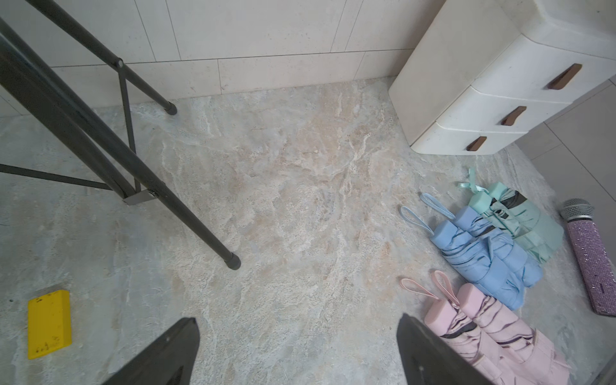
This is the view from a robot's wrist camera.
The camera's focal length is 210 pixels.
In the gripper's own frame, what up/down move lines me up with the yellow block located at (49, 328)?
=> Shift 13.6 centimeters down.
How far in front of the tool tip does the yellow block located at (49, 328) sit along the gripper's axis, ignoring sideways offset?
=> 9.2 centimeters from the fingertips.
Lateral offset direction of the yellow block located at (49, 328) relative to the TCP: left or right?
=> I'm going with left.
